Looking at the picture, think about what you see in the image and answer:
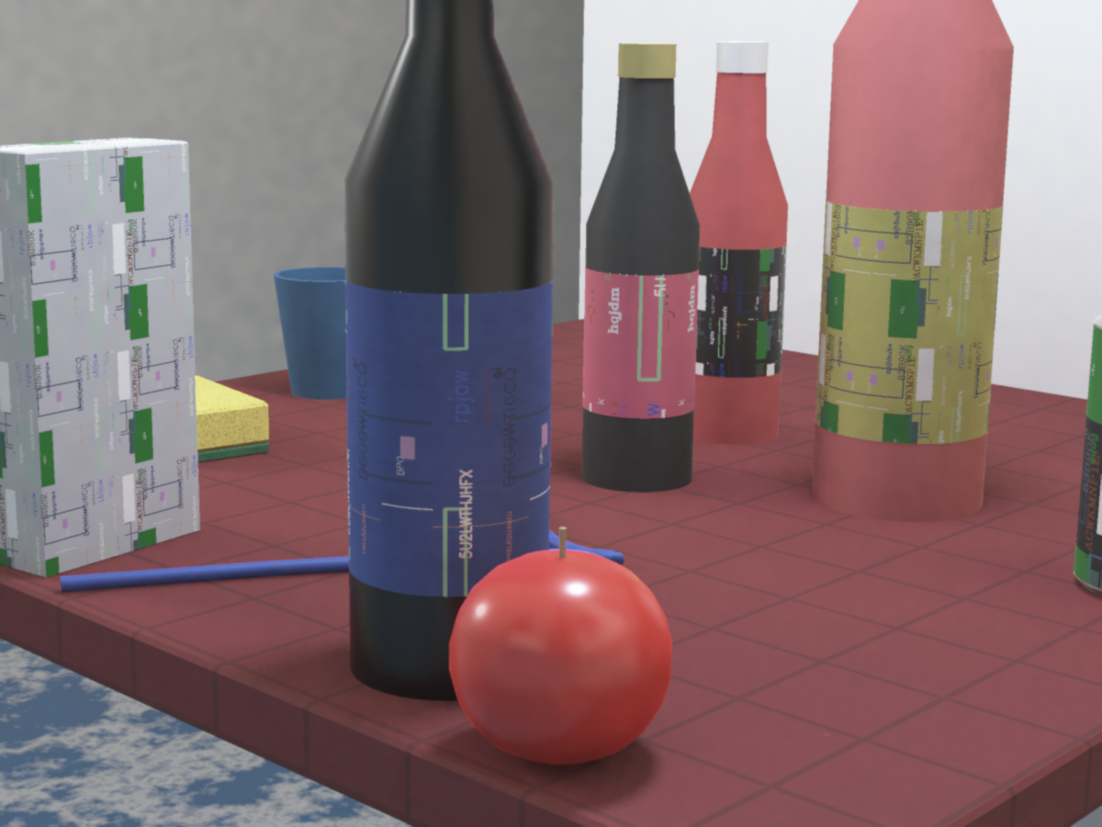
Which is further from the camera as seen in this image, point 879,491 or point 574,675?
point 879,491

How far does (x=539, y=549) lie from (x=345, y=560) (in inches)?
6.37

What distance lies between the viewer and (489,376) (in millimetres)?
628

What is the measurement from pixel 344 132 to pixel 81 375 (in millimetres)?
3527

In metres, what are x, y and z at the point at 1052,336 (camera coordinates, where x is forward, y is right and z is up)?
(1.197, 0.337, 0.051)

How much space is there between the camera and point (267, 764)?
2.861 meters

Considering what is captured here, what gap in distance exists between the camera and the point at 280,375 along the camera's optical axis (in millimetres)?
1228

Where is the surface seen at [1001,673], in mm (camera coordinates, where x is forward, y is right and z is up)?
(687, 174, -100)

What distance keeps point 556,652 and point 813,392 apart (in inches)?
26.04

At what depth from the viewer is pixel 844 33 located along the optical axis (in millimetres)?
875

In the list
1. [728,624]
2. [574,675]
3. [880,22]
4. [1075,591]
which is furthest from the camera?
[880,22]

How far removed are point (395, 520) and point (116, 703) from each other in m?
2.605

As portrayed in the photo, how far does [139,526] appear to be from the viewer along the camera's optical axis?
82.5 cm

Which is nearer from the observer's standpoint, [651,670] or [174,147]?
[651,670]

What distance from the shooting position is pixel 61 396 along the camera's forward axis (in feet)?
2.548

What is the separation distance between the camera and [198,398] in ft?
3.324

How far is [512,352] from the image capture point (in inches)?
24.87
